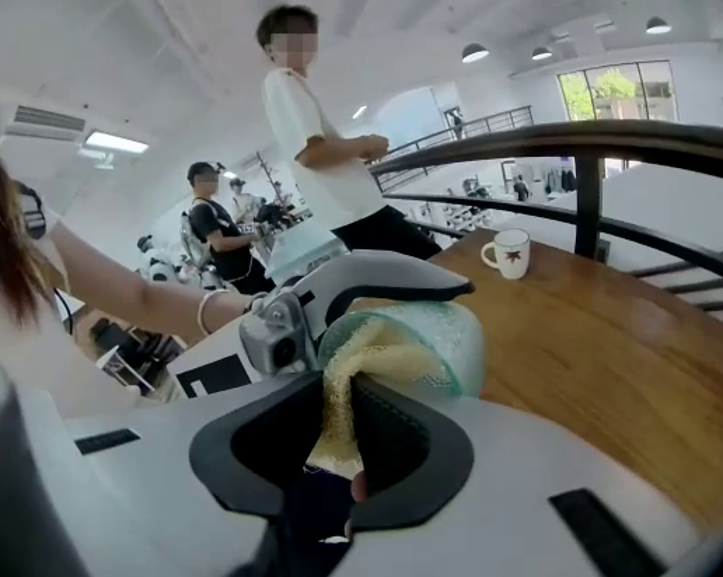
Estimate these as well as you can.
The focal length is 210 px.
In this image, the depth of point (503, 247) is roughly 389 mm.
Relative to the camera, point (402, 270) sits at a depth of 119 mm.
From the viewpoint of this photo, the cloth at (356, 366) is 102 mm away.
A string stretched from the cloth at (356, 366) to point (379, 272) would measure 52 mm.
